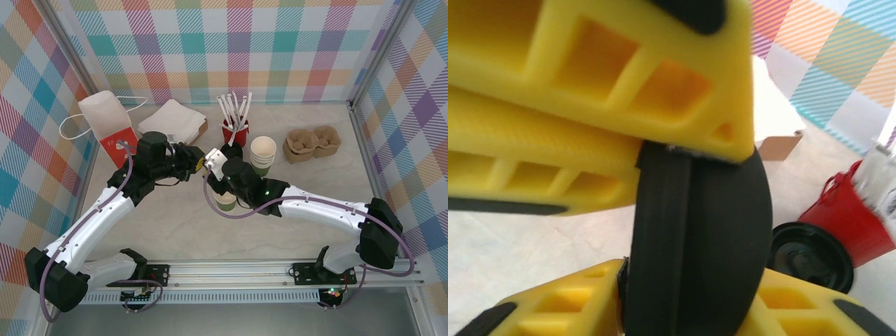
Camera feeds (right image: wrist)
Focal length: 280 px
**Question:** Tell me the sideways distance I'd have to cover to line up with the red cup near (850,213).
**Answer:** Best guess: 18.9 centimetres to the right.

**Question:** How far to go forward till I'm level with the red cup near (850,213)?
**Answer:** Roughly 17.0 centimetres ahead of the tips.

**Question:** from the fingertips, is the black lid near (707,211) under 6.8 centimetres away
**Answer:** Yes

